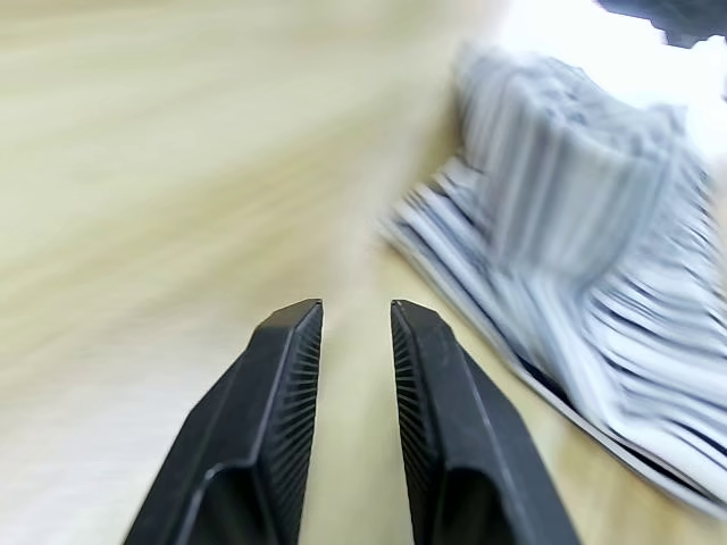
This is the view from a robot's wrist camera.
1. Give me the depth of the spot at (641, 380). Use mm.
142 millimeters
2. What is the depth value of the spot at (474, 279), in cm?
14.3 centimeters
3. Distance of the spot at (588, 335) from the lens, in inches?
5.9 inches
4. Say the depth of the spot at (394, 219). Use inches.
6.1 inches
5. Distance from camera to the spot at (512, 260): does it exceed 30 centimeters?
no
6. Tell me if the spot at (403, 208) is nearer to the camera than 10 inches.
yes
